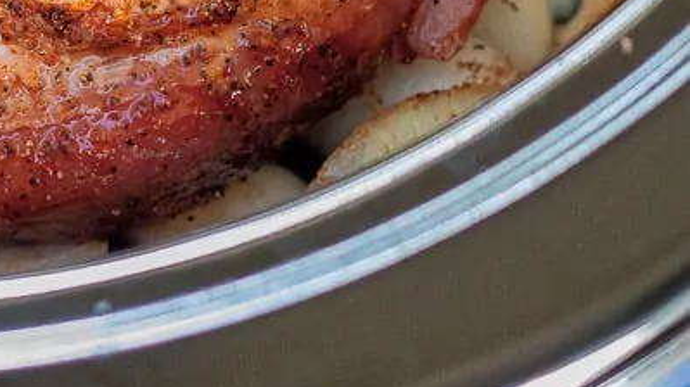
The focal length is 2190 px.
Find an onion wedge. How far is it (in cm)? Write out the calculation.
Pixel: (402, 128)
Edges: (312, 183), (498, 85)
Apparent span = √((498 - 312)² + (183 - 85)²) = 210 px
Real span ≈ 4.8 cm
Depth = focal length · real span / apparent span = 2190 · 4.8 / 210 = 50.1 cm
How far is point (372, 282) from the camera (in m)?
0.371
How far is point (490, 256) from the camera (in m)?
0.371
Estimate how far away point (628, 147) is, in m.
0.380
